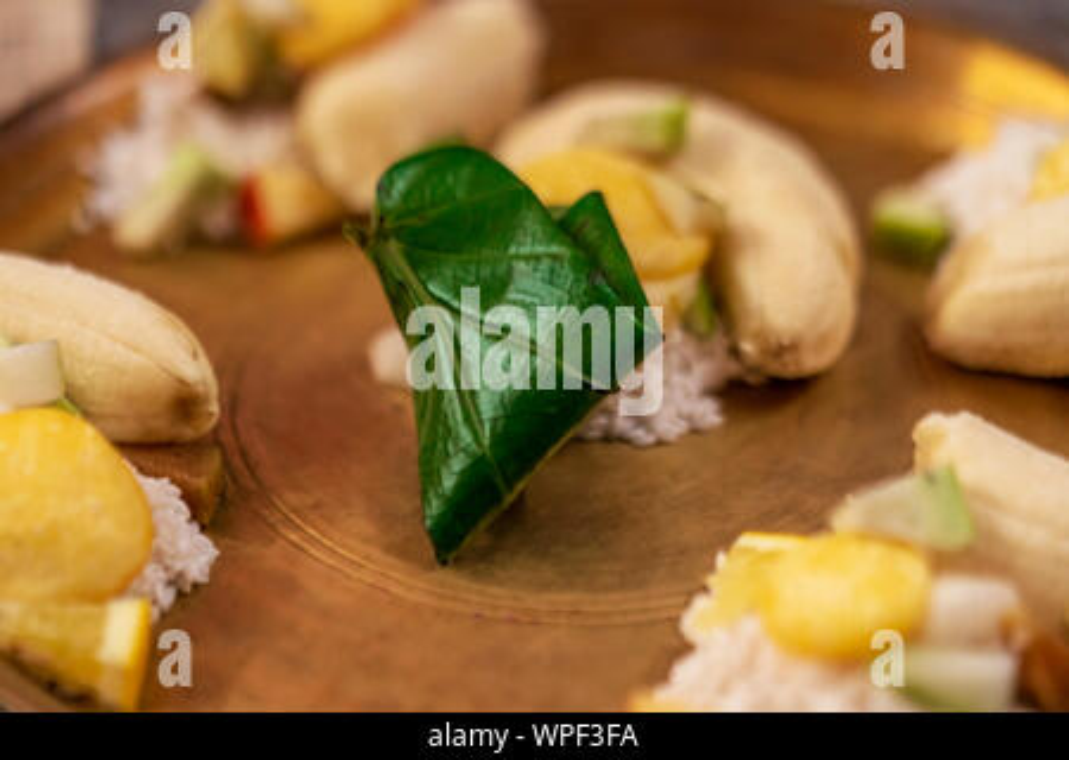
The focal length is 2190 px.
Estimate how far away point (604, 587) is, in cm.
47.5
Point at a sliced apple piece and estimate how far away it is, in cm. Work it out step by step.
Location: (911, 511)
Endpoints: (835, 511), (970, 514)
Size in the image = √((970 - 835)² + (514 - 511)²) = 135 px
Physical size ≈ 2.7 cm
Depth = focal length · physical size / size in the image = 2190 · 2.7 / 135 = 43.8 cm
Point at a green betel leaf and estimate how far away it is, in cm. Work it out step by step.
Location: (497, 324)
Endpoints: (483, 153), (507, 504)
Size in the image = √((507 - 483)² + (504 - 153)²) = 352 px
Physical size ≈ 7.8 cm
Depth = focal length · physical size / size in the image = 2190 · 7.8 / 352 = 48.5 cm
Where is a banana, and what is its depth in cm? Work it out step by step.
Location: (763, 219)
Endpoints: (583, 86), (854, 324)
Size in the image = √((854 - 583)² + (324 - 86)²) = 361 px
Physical size ≈ 9.1 cm
Depth = focal length · physical size / size in the image = 2190 · 9.1 / 361 = 55.2 cm
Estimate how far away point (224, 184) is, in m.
0.608
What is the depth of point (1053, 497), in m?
0.458
